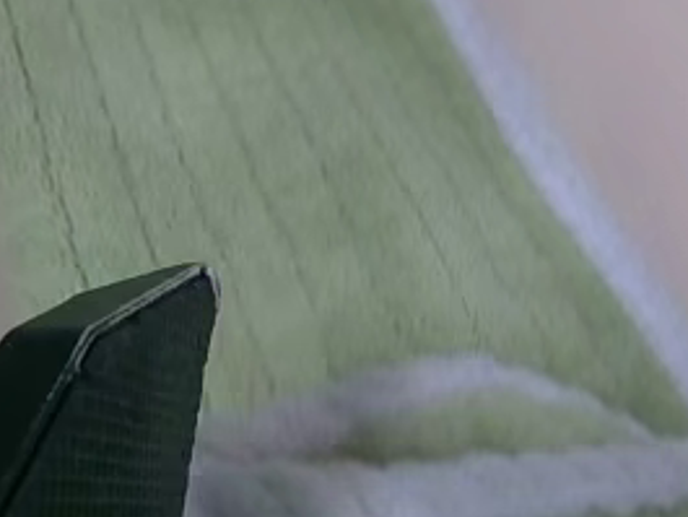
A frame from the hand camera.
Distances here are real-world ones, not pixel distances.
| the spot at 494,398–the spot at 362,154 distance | 0.06 m. |
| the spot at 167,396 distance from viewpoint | 0.09 m. |
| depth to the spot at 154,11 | 0.21 m. |
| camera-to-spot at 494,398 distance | 0.16 m. |
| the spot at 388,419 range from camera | 0.15 m. |
